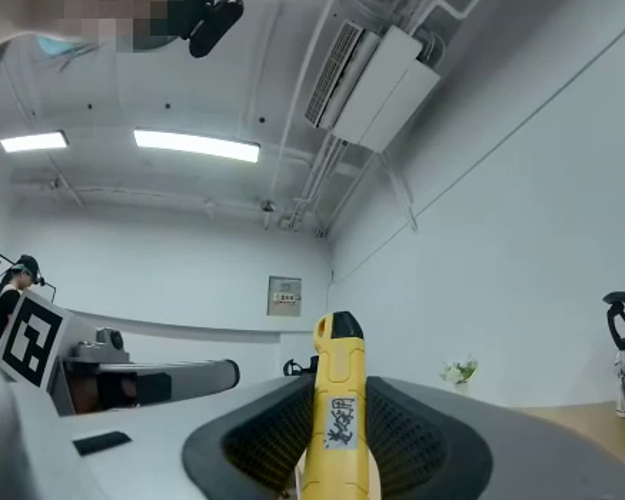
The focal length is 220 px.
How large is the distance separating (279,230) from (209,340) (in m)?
1.87

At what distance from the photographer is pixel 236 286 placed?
9.412ft

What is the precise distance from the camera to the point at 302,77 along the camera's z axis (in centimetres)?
146.8

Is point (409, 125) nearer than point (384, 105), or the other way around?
point (384, 105)

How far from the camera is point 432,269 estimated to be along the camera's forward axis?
137.9 centimetres

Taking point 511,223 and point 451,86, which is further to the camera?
point 451,86

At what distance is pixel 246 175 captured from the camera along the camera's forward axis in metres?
2.82

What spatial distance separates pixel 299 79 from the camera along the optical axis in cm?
147.8

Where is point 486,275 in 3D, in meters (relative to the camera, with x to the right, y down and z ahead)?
(0.958, 0.119, 0.954)

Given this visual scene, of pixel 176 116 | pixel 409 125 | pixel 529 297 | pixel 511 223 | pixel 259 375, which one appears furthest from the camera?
pixel 259 375

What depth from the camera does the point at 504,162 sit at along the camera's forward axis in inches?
35.87

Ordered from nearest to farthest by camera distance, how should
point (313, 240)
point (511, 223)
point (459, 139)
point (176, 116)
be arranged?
point (511, 223)
point (459, 139)
point (176, 116)
point (313, 240)

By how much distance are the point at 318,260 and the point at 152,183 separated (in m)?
2.67

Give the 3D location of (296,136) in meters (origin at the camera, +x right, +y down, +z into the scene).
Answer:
(-0.203, -1.322, 2.410)

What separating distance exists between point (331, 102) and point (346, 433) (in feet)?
6.55

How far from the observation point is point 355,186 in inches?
104.77

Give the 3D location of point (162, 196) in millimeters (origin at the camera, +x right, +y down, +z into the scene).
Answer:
(-2050, -759, 2693)

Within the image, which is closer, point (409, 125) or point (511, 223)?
point (511, 223)

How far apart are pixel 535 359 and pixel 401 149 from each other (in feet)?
6.72

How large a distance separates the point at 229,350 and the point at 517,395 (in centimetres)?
289.5

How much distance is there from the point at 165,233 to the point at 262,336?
2.01 m

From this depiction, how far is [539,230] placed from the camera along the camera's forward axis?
2.272 feet

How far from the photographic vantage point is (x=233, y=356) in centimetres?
253.6
